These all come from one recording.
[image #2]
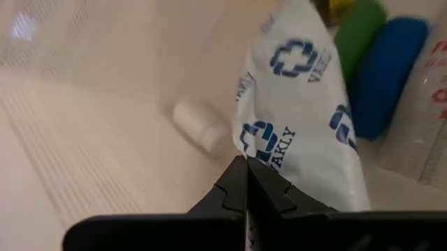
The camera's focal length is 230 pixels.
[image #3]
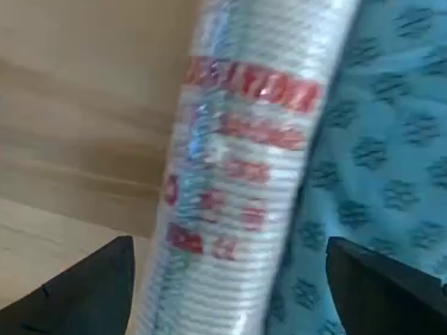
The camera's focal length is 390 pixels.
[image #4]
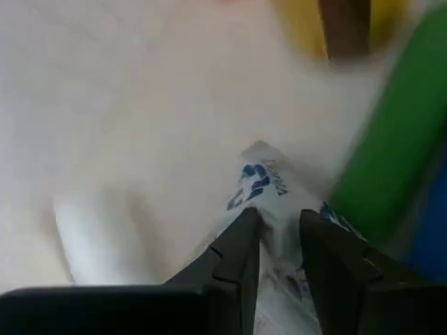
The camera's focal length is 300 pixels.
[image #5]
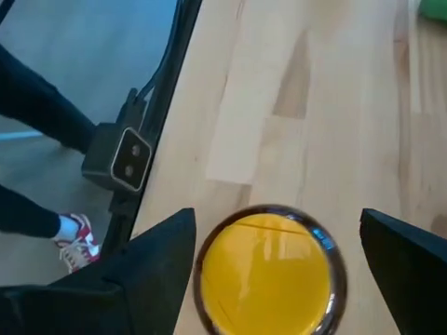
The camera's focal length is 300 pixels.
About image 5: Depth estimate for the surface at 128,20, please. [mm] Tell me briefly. About 1616 mm.
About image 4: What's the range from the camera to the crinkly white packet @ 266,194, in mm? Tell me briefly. Around 105 mm.
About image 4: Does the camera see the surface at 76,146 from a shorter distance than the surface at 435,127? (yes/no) no
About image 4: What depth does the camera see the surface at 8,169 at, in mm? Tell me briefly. 272 mm.
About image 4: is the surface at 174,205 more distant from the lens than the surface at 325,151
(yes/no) yes
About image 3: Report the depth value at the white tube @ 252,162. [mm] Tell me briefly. Looks like 119 mm.
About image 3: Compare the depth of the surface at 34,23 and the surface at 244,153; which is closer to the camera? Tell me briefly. The surface at 244,153 is nearer.
